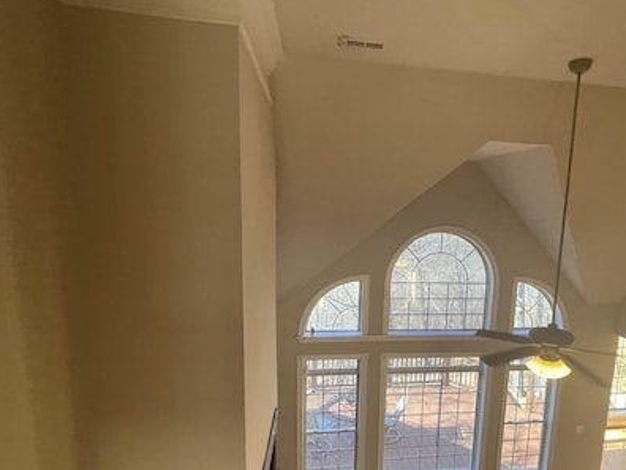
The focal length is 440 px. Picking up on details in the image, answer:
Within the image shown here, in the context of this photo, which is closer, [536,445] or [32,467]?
[32,467]

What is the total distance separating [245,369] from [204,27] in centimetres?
126

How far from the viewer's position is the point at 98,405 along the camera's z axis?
5.64 ft

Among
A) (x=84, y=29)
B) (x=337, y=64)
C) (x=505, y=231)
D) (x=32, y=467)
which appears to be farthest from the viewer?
(x=505, y=231)

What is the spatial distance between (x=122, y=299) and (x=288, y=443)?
14.6 ft

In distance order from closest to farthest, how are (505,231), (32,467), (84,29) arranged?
(32,467), (84,29), (505,231)

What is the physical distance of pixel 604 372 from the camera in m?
5.66

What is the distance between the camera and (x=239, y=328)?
5.69 ft

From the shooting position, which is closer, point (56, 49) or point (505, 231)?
point (56, 49)

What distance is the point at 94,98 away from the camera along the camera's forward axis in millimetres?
1663

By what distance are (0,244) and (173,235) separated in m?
0.49

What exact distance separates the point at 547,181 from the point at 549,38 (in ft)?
6.93

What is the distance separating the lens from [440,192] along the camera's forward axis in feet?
17.6

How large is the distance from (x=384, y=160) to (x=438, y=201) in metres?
2.14

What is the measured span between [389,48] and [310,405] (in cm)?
452

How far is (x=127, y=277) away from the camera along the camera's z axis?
1.70 metres

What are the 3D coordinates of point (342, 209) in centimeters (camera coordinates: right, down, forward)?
(29, -21, 399)

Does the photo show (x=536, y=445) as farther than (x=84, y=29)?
Yes

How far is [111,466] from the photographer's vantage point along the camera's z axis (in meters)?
1.73

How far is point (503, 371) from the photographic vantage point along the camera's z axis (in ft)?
18.1

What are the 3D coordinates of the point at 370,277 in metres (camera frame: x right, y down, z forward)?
(0.76, 0.55, 5.45)

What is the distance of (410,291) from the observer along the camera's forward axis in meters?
5.61

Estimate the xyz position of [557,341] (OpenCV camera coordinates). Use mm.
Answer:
(1479, 639, 2399)
